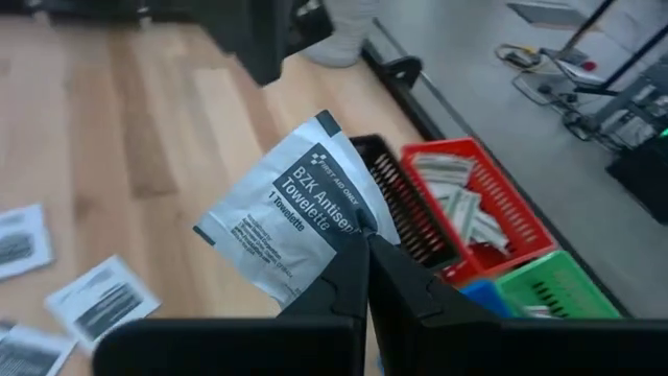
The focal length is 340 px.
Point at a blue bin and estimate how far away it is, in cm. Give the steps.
Position in the image: (481, 291)
Edge pixels: (471, 284), (509, 309)
Size in the image = sqrt((509 - 471)^2 + (309 - 284)^2) = 45 px
Actual size: about 3.6 cm
Depth = focal length * actual size / size in the image = 340 * 3.6 / 45 = 27.2 cm
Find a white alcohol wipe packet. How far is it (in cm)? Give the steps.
Position in the image: (293, 215)
Edge pixels: (236, 265), (367, 171)
Size in the image = sqrt((367 - 236)^2 + (265 - 171)^2) = 161 px
Actual size: about 5.4 cm
Depth = focal length * actual size / size in the image = 340 * 5.4 / 161 = 11.4 cm
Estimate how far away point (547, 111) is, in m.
2.534
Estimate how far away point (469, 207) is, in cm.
37.9
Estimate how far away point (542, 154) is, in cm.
215.2
